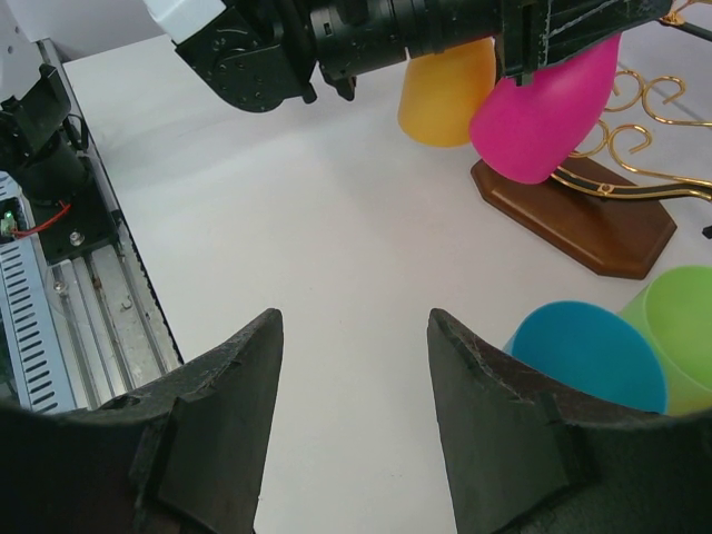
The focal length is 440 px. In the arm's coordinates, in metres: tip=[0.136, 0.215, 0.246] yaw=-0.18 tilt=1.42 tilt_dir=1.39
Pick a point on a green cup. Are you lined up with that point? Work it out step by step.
Green cup: at (671, 312)
Spot straight below the gripper: (353, 434)
Offset right in the picture ~ 0.207 m
Offset up in the picture ~ 0.053 m
Picture right, in the arm's axes = (cos(yaw), sin(yaw)) = (cos(-0.18), sin(-0.18)) = (0.984, -0.179)
Picture up, in the arm's axes = (-sin(yaw), cos(yaw)) = (0.179, 0.984)
Move = offset right * picture right + offset up * picture up = 0.207 * (0.984, -0.179) + 0.053 * (0.179, 0.984) = (0.213, 0.015) m
New position = tip + move = (0.136, 0.215) + (0.213, 0.015) = (0.349, 0.230) m
Distance to move = sqrt(0.213**2 + 0.015**2) = 0.214 m
Lined up (within 0.02 m)? 0.214 >= 0.02, so no
